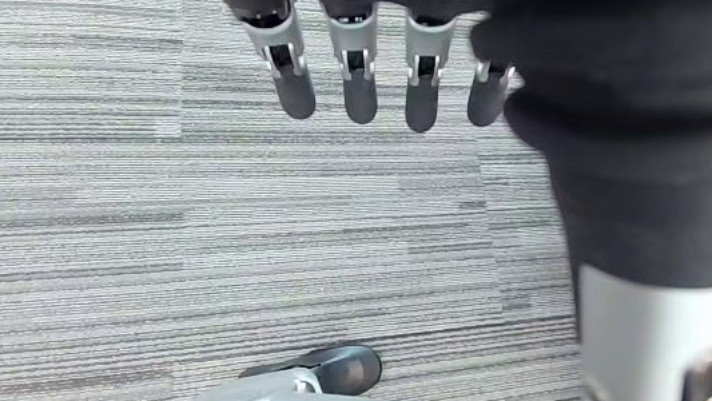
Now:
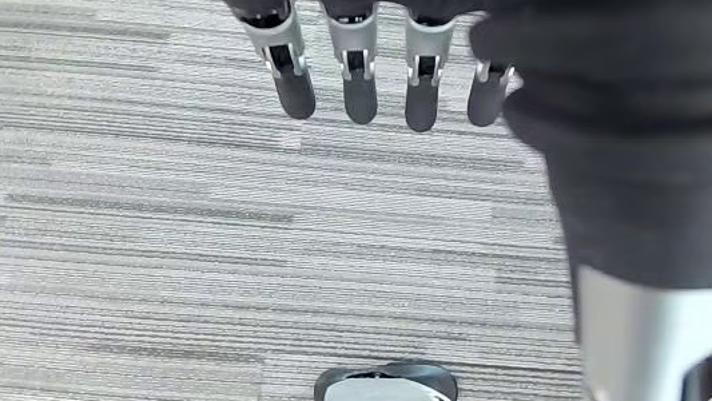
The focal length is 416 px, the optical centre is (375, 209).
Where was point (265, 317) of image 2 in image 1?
[165, 328]
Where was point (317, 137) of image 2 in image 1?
[199, 121]
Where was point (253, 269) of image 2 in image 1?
[143, 277]
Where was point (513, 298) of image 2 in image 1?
[426, 266]
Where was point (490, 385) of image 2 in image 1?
[413, 352]
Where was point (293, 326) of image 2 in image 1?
[199, 332]
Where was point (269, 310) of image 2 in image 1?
[169, 320]
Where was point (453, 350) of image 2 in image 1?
[374, 326]
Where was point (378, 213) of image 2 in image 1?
[280, 197]
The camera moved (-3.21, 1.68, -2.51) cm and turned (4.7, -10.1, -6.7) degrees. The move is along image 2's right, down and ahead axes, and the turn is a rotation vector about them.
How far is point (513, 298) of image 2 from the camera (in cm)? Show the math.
Same point in image 1: (426, 266)
Lens distortion: small
Without the rotation = (426, 266) rotated by (-4.7, 10.1, 6.7) degrees = (495, 314)
Parallax in x = 495 - 513 = -18 px
Pixels from centre = 495 - 375 = 120 px
Depth = (focal length * move right - pixels from centre * move ahead) / parallax = (416 * (-3.21) - 120 * (-2.51)) / (-18) = (-1335.36 - (-301.2)) / (-18) = -1034.16 / (-18) = 57.5 cm
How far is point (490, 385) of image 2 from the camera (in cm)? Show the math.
Same point in image 1: (413, 352)
Lens distortion: small
Without the rotation = (413, 352) rotated by (-4.7, 10.1, 6.7) degrees = (471, 404)
Parallax in x = 471 - 490 = -19 px
Pixels from centre = 471 - 375 = 96 px
Depth = (focal length * move right - pixels from centre * move ahead) / parallax = (416 * (-3.21) - 96 * (-2.51)) / (-19) = (-1335.36 - (-240.96)) / (-19) = -1094.4 / (-19) = 57.6 cm
